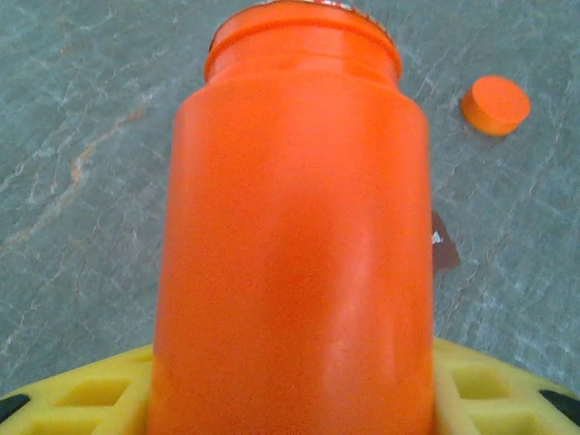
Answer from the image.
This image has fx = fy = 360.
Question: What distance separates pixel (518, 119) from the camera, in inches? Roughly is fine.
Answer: 11 inches

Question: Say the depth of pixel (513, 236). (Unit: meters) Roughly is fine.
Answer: 0.26 meters

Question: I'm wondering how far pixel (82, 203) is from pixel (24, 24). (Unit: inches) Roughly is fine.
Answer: 7 inches

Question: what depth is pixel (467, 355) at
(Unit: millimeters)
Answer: 71 millimeters

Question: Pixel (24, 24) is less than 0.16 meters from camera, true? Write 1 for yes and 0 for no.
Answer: 0

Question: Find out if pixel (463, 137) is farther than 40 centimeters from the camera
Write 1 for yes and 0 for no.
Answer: 0

